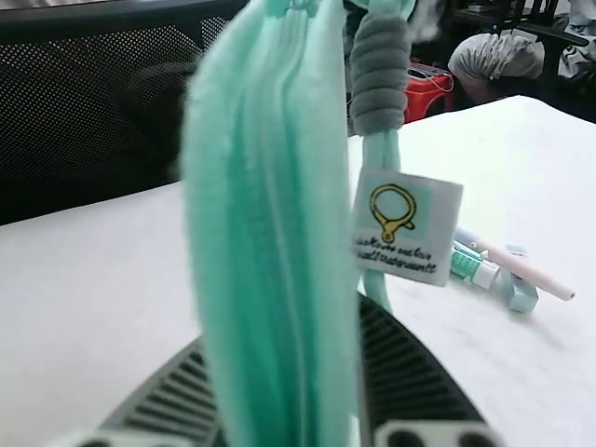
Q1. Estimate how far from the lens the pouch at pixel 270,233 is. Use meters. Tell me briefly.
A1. From the viewpoint of this photo, the pouch at pixel 270,233 is 0.117 m away.

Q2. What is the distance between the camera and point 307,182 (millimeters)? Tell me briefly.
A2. Point 307,182 is at a depth of 116 mm.

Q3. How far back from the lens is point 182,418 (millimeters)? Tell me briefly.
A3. Looking through the camera, point 182,418 is about 108 mm away.

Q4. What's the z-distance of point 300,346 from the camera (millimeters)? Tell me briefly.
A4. From the viewpoint of this photo, point 300,346 is 115 mm away.

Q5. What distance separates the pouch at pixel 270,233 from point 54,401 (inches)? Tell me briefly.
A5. A straight line from the pouch at pixel 270,233 to point 54,401 would be 8.4 in long.

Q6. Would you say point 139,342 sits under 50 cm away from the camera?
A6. yes

